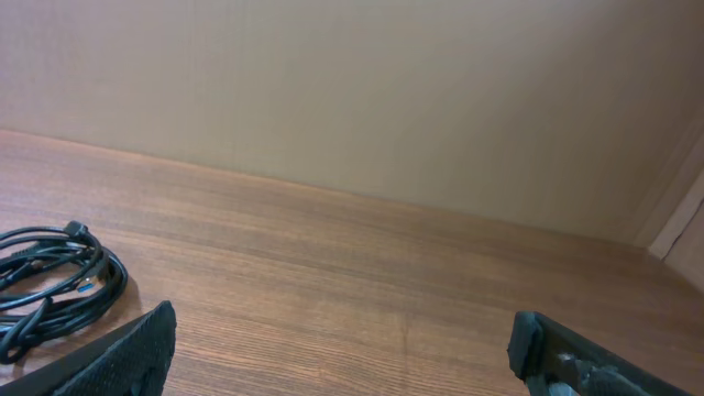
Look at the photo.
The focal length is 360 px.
How far does the camera sit from pixel (x=519, y=367)?

9.4 centimetres

How far back from the lens is pixel (x=114, y=151)?

62.0 centimetres

please estimate depth for pixel (x=193, y=199)

51.5 centimetres

Check whether the distance from the camera to pixel (x=327, y=184) is below 50 centimetres. Answer yes or no.

no

